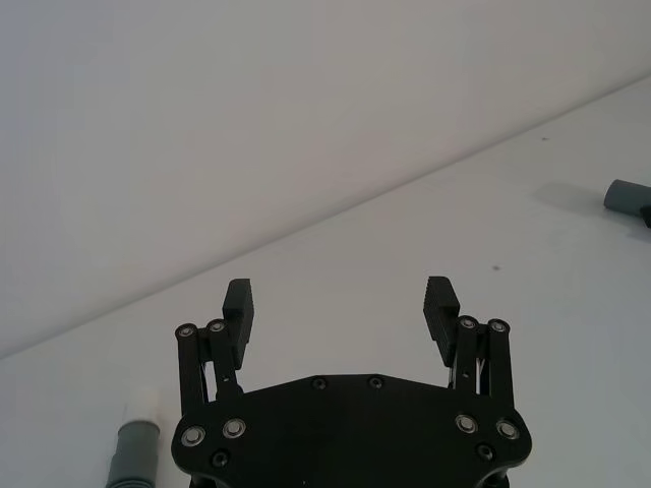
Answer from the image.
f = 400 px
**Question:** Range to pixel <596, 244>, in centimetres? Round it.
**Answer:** About 36 centimetres from the camera.

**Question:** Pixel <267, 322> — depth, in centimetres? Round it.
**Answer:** 36 centimetres from the camera.

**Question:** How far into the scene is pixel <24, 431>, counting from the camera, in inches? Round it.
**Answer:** About 13 inches from the camera.

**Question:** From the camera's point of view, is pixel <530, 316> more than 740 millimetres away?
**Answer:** no

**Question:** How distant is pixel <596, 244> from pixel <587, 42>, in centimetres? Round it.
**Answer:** That's roughly 32 centimetres.

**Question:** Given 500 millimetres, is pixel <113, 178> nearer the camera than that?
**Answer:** yes

